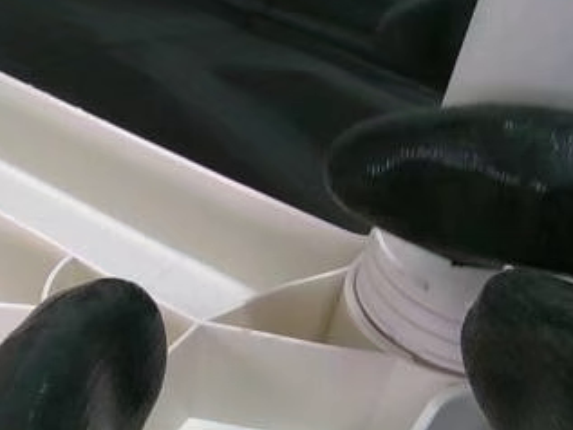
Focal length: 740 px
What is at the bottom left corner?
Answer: It is a dark, rounded gripper fingertip.
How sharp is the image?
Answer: Slightly soft and grainy.
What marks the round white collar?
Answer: It has curved ridges running around it.
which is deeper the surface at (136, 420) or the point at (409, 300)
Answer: the point at (409, 300)
